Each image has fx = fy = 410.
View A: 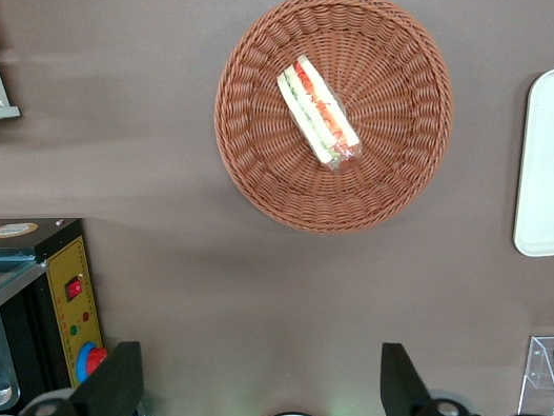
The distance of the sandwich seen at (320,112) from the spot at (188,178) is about twenty-two centimetres.
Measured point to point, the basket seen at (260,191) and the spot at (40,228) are thirty centimetres apart.
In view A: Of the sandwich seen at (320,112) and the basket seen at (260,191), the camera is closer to the sandwich.
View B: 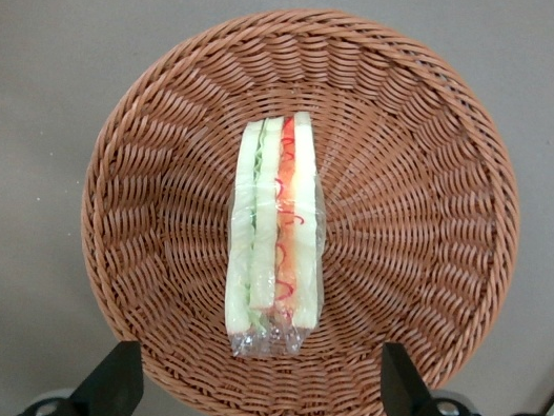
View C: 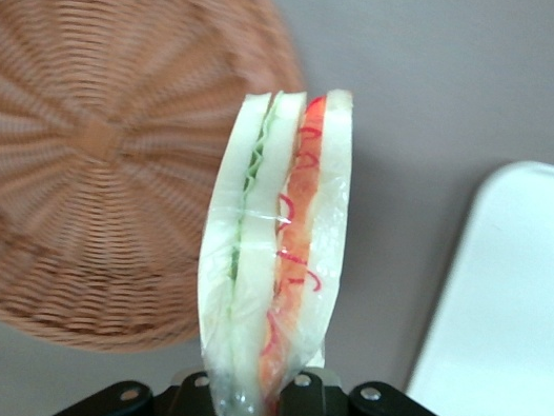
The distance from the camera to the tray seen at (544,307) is thirty centimetres.
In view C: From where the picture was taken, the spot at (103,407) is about ten centimetres away.
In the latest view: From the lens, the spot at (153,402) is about eleven centimetres away.
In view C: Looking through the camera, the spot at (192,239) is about thirty-one centimetres away.
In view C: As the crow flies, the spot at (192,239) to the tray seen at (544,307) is twenty-eight centimetres.
